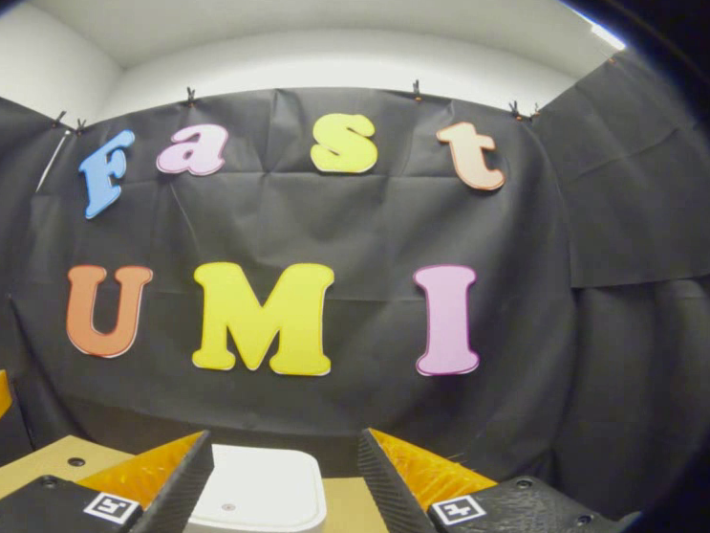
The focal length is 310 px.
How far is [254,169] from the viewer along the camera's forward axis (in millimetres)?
820

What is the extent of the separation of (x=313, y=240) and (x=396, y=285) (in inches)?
9.63

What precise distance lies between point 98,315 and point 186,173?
55.4cm

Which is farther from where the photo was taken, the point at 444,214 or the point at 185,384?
the point at 444,214

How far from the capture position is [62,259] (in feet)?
2.057

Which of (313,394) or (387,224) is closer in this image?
(313,394)

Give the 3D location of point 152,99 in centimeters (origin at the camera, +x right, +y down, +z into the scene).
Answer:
(-85.6, -94.7, 97.4)

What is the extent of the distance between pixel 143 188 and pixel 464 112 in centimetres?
114.1

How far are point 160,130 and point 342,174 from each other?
0.693m

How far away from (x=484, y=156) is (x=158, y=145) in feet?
3.520

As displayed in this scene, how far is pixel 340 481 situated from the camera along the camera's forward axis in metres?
0.623

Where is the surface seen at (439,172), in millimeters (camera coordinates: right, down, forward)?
(261, -318, 850)

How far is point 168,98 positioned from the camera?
97.6 centimetres

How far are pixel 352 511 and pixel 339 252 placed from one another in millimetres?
733

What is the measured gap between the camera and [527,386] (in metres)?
0.702

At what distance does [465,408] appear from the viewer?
694mm

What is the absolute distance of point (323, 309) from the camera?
2.391 feet

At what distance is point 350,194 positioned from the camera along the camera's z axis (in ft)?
2.679

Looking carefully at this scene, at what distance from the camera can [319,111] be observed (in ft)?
2.941

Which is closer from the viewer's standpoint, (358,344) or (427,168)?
(358,344)

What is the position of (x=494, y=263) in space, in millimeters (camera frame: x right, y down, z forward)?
(386, -19, 772)
